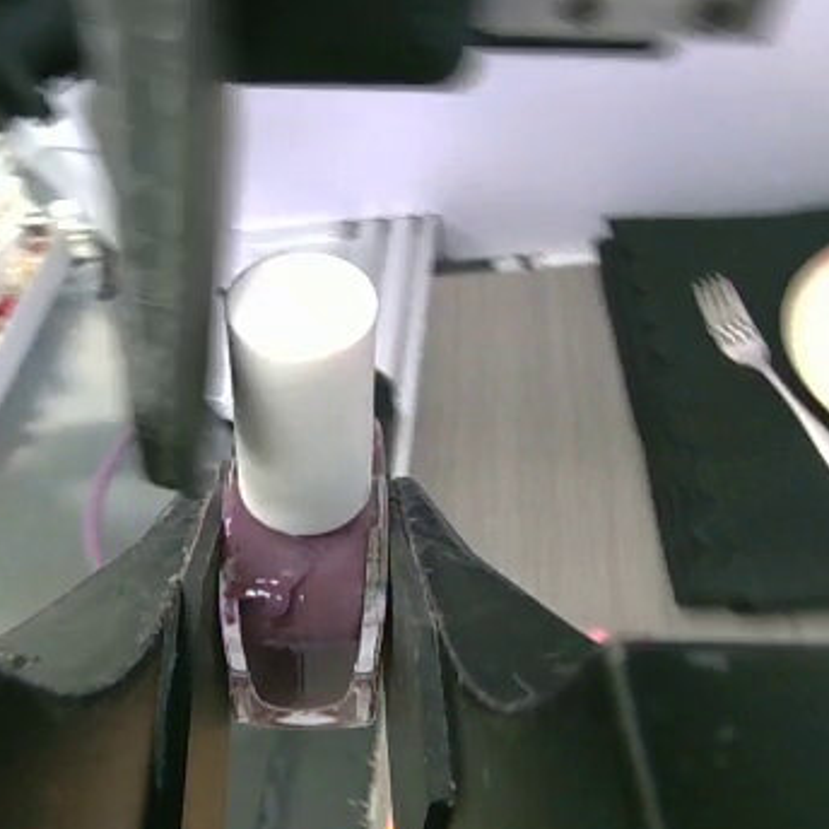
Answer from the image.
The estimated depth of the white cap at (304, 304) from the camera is 10 centimetres.
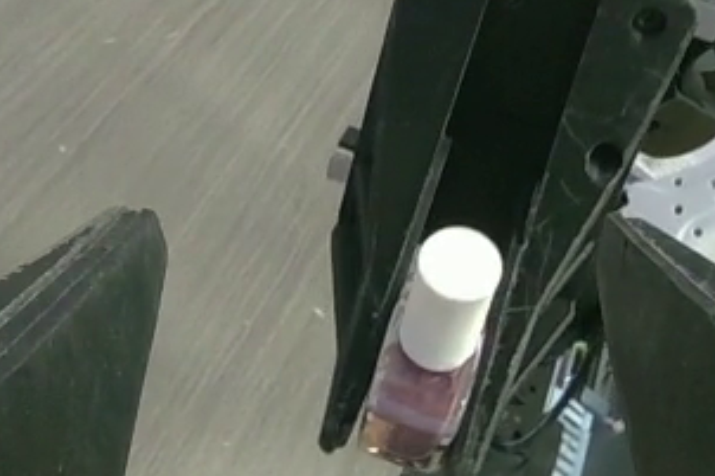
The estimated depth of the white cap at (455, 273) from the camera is 17 centimetres.
